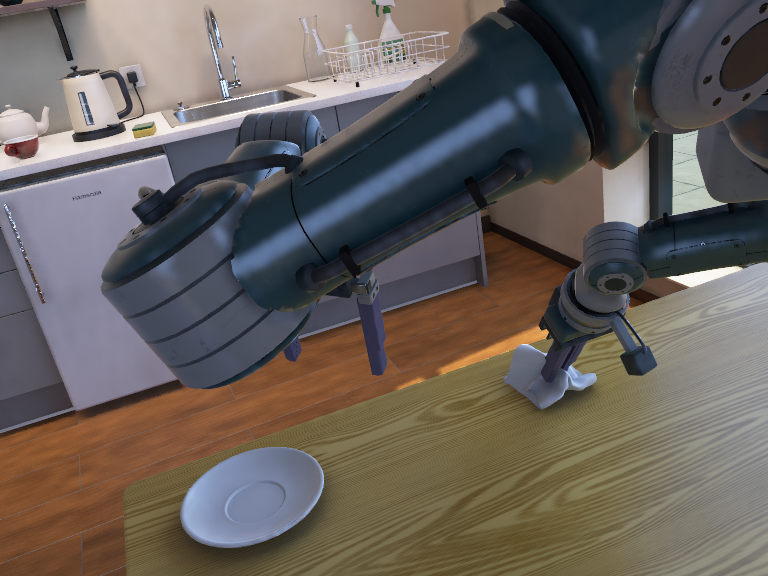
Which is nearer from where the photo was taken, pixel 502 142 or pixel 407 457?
pixel 502 142

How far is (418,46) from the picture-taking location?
10.246ft

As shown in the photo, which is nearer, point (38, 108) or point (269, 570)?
point (269, 570)

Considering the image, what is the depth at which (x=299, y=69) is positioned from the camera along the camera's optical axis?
2972 mm

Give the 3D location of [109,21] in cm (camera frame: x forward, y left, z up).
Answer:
(266.3, 104.4, 101.4)

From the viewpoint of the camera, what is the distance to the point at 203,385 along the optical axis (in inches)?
12.52

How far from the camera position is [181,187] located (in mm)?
316

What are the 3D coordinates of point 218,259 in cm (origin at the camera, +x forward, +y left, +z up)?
(29.5, 7.0, 1.2)

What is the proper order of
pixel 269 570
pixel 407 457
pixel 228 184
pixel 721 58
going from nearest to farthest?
pixel 721 58 → pixel 228 184 → pixel 269 570 → pixel 407 457

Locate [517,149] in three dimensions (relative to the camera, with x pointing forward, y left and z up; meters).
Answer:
(0.272, -0.052, 0.054)

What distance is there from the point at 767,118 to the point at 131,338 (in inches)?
94.25

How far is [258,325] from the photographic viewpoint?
30.7 cm

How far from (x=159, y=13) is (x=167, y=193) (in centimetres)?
271.8

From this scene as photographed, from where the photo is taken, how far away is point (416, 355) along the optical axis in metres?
2.540

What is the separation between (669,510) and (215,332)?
551 mm

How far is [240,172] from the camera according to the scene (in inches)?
12.48

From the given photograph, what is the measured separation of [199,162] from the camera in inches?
93.95

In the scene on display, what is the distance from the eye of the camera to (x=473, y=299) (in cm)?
288.4

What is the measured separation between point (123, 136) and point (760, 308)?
205.5 centimetres

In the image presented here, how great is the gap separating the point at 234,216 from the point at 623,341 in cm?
52.3

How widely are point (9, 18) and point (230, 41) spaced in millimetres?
796

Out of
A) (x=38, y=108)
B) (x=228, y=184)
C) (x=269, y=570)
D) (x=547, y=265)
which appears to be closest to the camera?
(x=228, y=184)
